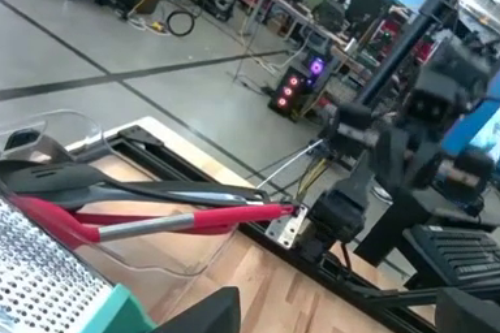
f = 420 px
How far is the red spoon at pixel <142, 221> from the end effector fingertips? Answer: My estimate: 400 mm.
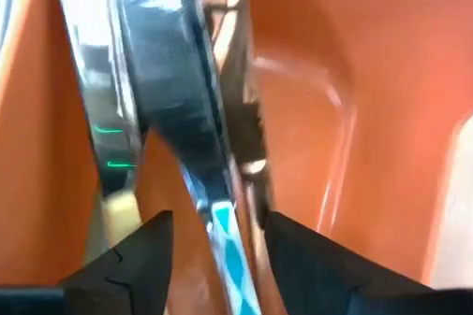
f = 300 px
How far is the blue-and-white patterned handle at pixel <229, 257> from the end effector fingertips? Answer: My estimate: 14 mm.
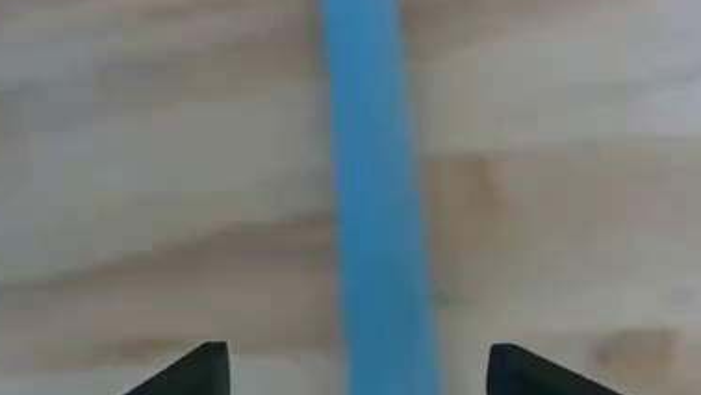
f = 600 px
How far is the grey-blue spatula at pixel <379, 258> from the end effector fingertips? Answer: My estimate: 28 mm.
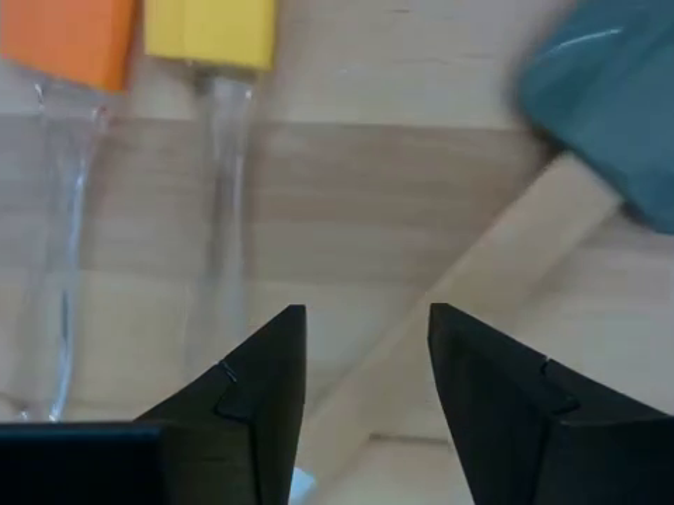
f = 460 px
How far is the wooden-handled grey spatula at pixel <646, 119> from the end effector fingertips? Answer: My estimate: 79 mm.
